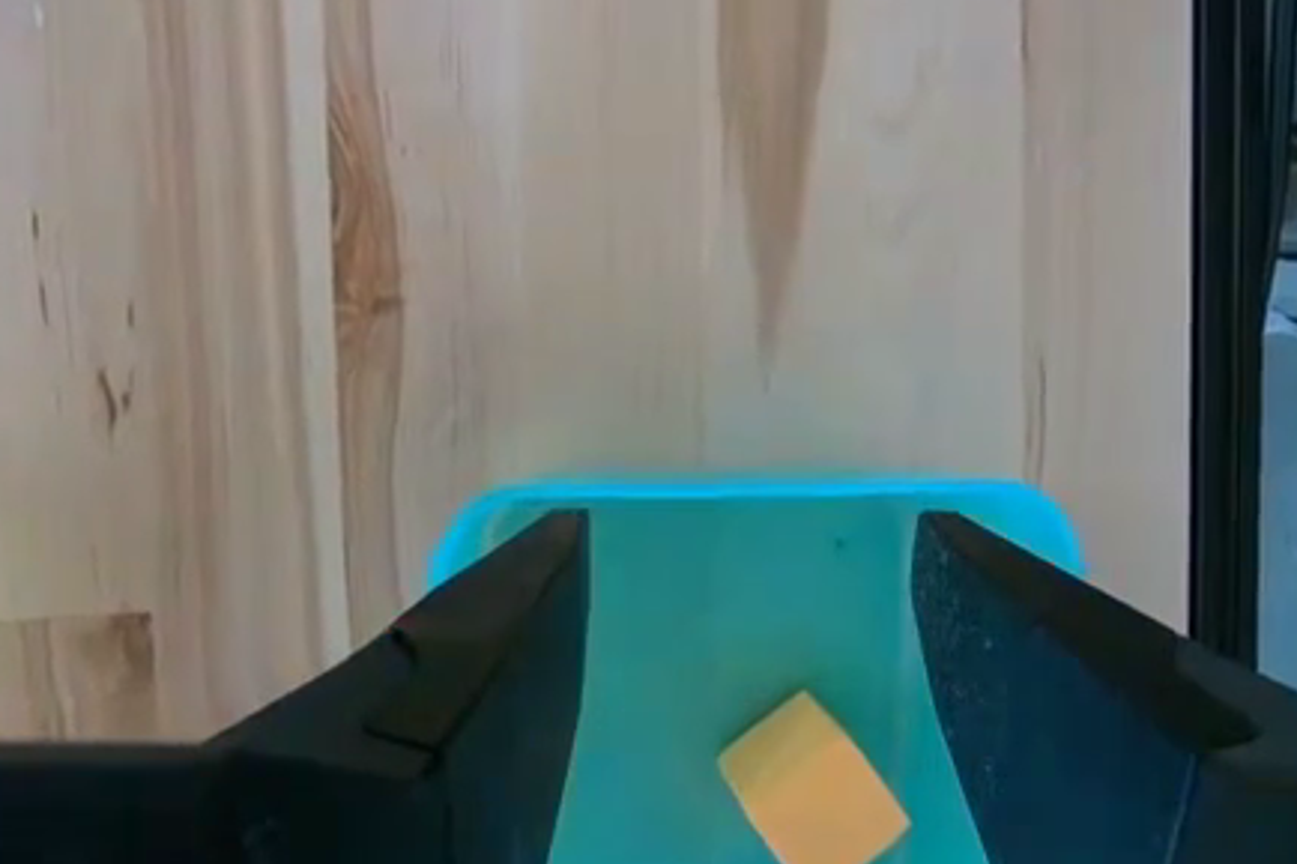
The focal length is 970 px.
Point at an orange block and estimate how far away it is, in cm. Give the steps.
Location: (808, 787)
Edges: (762, 835), (863, 756)
Size in the image = √((863 − 762)² + (835 − 756)²) = 128 px
Actual size ≈ 3.0 cm
Distance = focal length × actual size ÷ size in the image = 970 × 3.0 ÷ 128 = 22.7 cm
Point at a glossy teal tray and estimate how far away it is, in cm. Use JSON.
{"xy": [748, 566], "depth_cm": 25.1}
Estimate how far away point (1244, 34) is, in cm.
26.7
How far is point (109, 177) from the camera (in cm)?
21.9
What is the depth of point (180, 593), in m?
0.227
